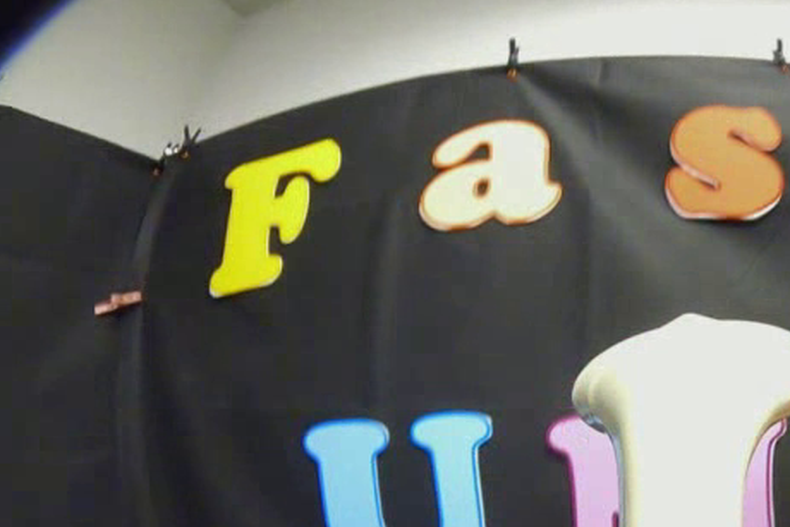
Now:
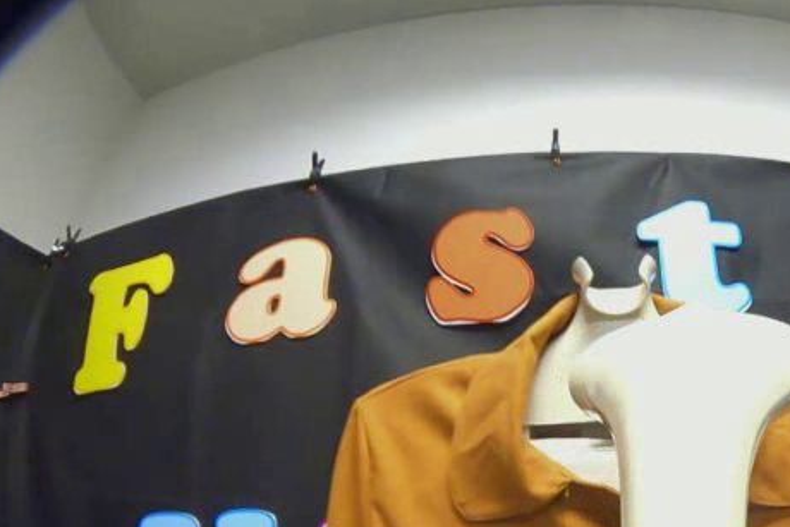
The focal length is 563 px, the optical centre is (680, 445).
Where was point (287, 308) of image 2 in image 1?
[500, 191]
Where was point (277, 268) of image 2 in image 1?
[481, 151]
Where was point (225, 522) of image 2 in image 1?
[424, 429]
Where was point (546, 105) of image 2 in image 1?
[761, 17]
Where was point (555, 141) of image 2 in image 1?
[779, 51]
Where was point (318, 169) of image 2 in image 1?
[516, 55]
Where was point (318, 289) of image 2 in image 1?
[538, 172]
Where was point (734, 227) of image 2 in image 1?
out of view
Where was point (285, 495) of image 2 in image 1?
[505, 395]
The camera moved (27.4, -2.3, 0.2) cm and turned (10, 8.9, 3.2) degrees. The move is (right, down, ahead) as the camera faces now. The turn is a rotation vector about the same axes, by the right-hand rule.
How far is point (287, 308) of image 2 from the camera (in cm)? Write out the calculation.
Match in image 1: (500, 191)
Lens distortion: too large to triangulate
Depth ≈ 81.9 cm
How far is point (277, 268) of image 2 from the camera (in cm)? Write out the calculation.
Match in image 1: (481, 151)
Lens distortion: too large to triangulate
Depth ≈ 81.9 cm
